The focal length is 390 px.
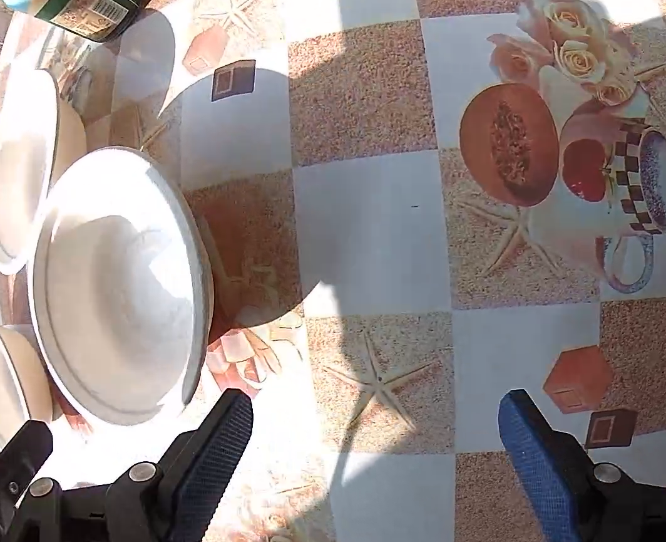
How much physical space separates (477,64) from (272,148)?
0.337ft

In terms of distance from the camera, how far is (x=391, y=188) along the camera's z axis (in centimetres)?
16.3

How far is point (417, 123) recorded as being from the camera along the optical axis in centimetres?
15.8

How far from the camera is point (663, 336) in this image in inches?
4.89

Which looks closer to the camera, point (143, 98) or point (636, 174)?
point (636, 174)

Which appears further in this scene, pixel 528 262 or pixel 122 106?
pixel 122 106

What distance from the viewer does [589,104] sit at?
13.1 centimetres

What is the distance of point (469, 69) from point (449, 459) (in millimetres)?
178

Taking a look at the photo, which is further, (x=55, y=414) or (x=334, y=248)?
(x=55, y=414)

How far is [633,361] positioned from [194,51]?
280 millimetres

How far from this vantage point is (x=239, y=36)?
18.4cm

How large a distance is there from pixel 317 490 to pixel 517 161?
0.617 feet

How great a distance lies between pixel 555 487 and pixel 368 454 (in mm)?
122

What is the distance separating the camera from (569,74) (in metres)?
0.133

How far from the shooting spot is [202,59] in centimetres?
19.2

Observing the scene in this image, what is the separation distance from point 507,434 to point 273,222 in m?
0.134

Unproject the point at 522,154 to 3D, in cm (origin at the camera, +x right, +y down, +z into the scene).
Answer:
(7.8, -5.0, 14.3)

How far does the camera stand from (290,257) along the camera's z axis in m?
0.179

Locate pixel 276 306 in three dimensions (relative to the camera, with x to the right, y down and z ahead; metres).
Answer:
(-0.027, 0.016, 0.182)

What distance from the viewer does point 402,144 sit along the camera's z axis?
0.526 feet

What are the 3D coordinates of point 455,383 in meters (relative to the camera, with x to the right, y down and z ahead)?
(0.052, 0.049, 0.157)
